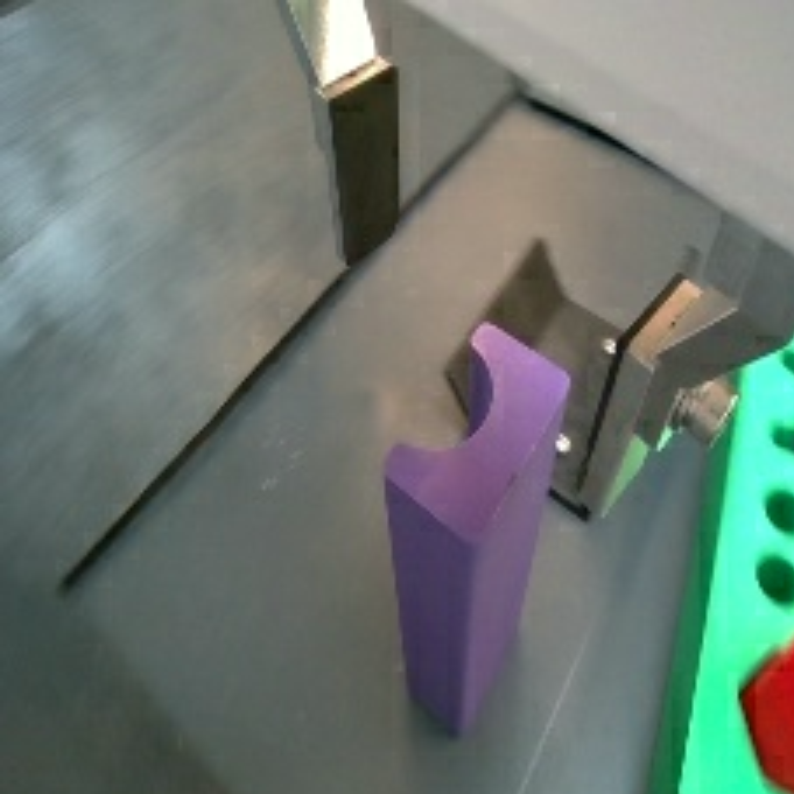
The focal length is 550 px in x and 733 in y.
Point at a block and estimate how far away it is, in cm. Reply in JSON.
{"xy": [463, 519], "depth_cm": 15.7}
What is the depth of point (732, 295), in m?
0.093
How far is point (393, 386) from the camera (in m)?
0.376
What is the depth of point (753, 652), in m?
0.241
